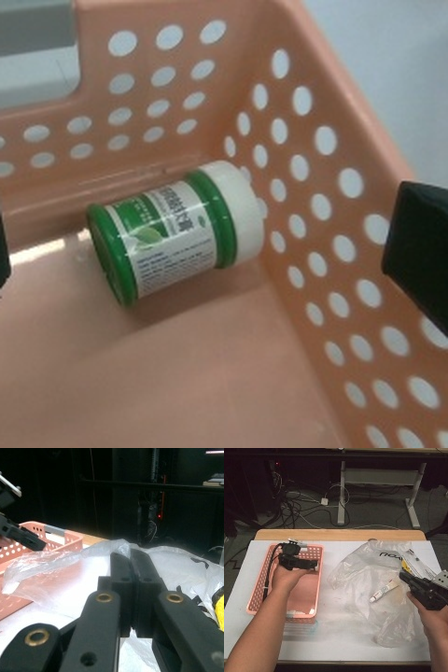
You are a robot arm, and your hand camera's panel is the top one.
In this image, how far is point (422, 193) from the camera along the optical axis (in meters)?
0.086

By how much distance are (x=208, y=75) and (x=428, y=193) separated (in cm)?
9.0

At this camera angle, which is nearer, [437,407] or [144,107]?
[437,407]

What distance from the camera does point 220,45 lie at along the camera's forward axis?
136mm

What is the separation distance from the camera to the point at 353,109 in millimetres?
116

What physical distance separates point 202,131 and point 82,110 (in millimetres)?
58

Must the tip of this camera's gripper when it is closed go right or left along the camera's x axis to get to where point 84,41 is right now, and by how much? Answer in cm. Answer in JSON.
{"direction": "left", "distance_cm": 3.1}

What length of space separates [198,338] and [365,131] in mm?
96

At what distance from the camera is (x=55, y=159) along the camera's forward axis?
0.485 ft

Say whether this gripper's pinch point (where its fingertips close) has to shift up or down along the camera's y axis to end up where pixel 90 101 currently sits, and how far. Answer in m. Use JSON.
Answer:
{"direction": "up", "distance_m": 0.036}

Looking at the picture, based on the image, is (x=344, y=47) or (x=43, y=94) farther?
(x=344, y=47)

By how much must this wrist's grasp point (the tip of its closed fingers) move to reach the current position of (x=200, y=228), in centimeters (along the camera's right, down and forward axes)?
(0.0, 0.6, 3.0)

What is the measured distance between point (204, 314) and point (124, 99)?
0.088 m

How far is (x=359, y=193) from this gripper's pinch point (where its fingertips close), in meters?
0.048

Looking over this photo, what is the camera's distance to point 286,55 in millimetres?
130

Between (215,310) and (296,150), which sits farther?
(215,310)

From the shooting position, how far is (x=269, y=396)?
158 millimetres

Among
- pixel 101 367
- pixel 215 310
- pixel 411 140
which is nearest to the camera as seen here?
pixel 101 367

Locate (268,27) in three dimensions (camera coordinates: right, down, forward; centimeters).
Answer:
(1.4, -6.3, 13.1)

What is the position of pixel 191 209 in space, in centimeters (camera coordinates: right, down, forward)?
(-1.1, -0.5, 13.8)

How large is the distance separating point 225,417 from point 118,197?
97 mm

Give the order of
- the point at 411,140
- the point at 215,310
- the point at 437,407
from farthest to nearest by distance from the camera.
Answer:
the point at 411,140, the point at 215,310, the point at 437,407

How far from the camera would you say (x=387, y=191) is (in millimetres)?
113

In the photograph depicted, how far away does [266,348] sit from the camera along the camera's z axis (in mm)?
165

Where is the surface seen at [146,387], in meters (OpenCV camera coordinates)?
(-0.029, 0.060, 0.147)

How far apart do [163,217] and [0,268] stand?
0.202ft

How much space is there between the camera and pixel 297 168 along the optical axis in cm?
14.0
